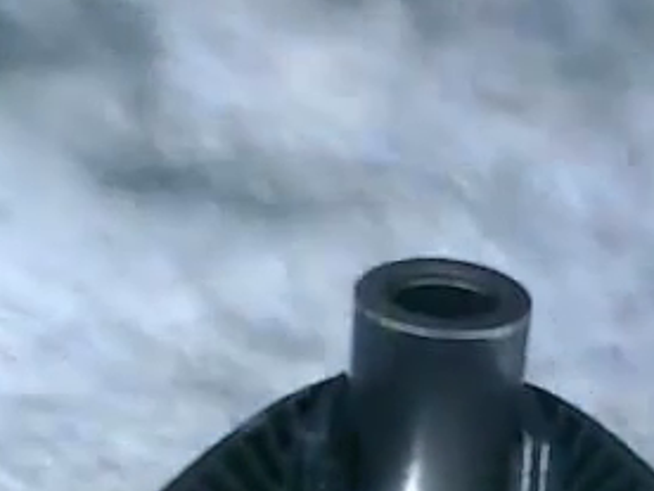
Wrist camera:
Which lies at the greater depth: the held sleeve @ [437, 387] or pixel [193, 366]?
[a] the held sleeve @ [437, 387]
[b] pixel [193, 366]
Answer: b
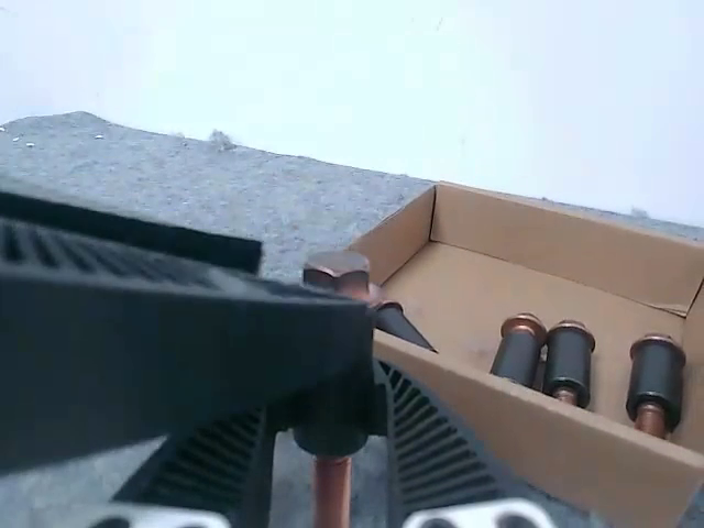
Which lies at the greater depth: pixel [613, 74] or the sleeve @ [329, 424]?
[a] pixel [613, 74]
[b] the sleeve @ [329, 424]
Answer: a
